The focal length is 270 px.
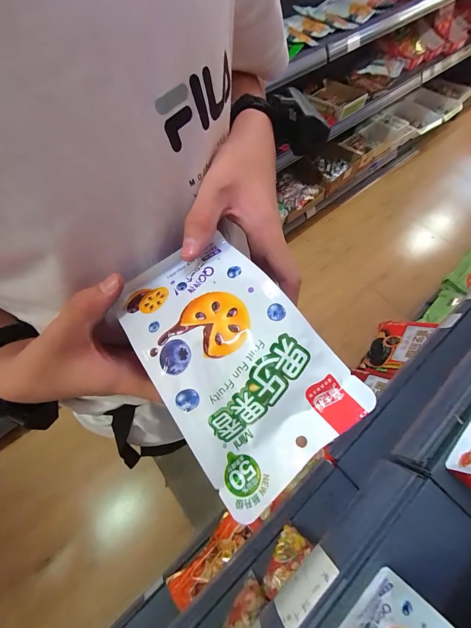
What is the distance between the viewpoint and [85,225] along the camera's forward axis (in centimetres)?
15.8

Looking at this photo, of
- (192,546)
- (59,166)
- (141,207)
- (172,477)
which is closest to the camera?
(59,166)

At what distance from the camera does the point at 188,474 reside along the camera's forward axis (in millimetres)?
1122

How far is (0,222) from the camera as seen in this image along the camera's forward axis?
13.8 centimetres

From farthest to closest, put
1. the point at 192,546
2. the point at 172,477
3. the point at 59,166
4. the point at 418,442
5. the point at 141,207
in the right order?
the point at 172,477
the point at 192,546
the point at 418,442
the point at 141,207
the point at 59,166

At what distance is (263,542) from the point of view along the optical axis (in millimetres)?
558

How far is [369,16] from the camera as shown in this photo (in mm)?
1056

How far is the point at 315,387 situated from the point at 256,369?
0.110 ft

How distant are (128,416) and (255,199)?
0.949 feet

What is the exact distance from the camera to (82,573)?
3.477 feet

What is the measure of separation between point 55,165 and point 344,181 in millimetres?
1905

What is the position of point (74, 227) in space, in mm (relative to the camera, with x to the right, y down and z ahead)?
(-94, -50, 155)

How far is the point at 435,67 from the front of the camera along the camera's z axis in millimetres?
1593

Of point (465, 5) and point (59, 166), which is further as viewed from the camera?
point (465, 5)

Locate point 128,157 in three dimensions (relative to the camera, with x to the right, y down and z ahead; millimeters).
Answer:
(-62, -90, 153)

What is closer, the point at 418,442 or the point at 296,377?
the point at 296,377

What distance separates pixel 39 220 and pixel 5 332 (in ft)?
0.438

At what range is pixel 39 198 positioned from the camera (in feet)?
0.458

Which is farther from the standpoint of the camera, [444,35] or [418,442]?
[444,35]

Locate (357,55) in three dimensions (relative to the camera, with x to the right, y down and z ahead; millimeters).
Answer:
(728, -1543, 1585)

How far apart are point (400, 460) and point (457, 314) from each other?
27.27 inches

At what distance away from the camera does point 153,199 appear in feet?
0.571

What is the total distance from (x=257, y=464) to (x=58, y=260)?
6.39 inches
